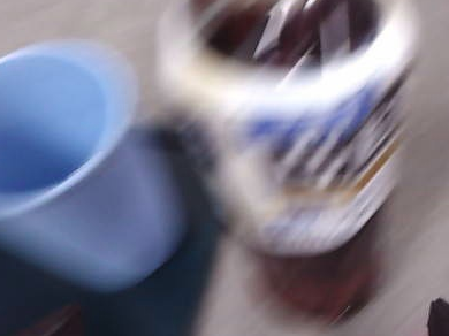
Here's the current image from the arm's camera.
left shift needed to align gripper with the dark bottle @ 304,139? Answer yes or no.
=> No
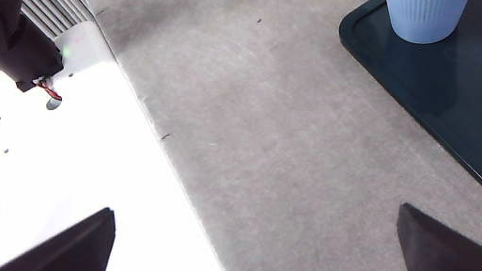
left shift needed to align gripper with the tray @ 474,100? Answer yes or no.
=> No
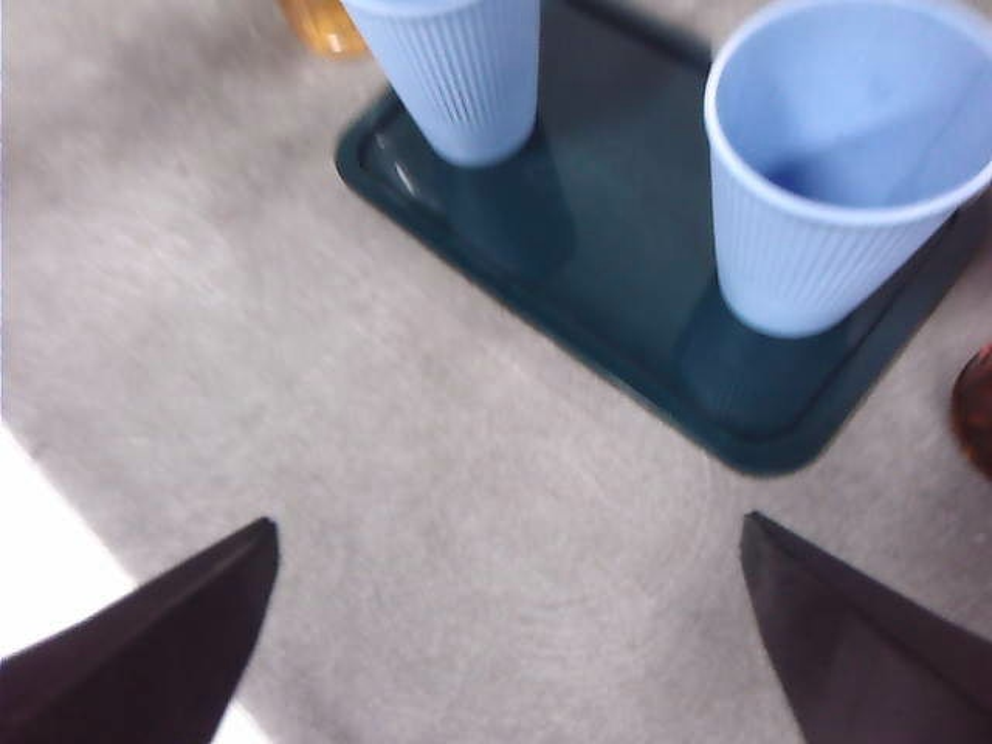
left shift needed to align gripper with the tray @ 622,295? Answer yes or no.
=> No
